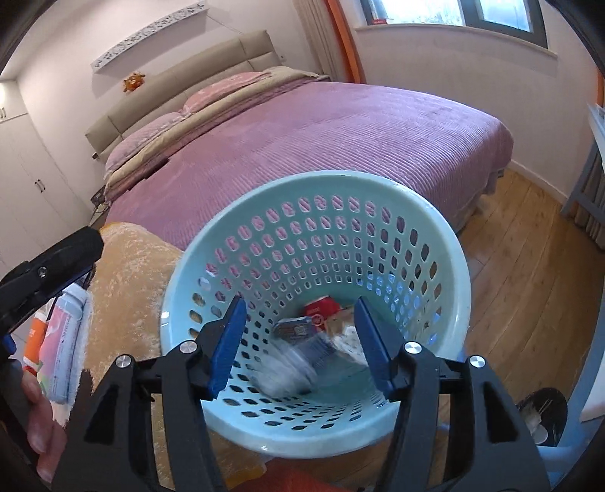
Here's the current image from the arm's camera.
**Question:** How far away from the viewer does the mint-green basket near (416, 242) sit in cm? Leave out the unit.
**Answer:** 20

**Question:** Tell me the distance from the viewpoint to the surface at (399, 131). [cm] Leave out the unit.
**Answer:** 61

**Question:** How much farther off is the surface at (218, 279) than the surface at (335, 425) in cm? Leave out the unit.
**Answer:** 15

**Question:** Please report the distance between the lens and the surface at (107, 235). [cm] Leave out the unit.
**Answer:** 29

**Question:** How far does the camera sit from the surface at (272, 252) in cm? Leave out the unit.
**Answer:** 31

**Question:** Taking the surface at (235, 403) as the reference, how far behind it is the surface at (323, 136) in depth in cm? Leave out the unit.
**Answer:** 54

